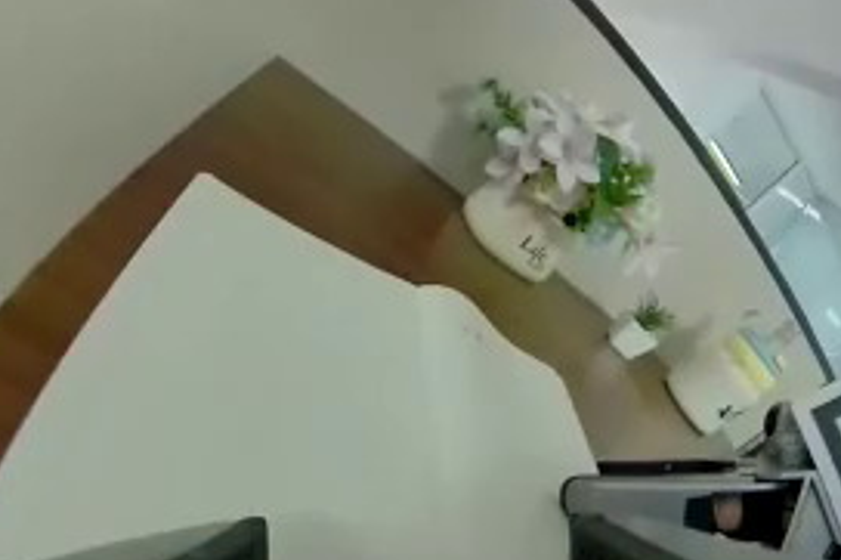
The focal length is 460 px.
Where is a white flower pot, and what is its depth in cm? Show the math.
Pixel: (524, 236)
Opposite edges: (465, 202), (561, 259)
Span in pixels = sqrt((561 - 465)**2 + (259 - 202)**2) = 112 px
True span ~ 12.0 cm
Distance = focal length * true span / span in pixels = 460 * 12.0 / 112 = 49.3 cm
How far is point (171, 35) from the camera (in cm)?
42.9
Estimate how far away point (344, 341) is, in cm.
21.0
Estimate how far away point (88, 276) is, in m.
0.145
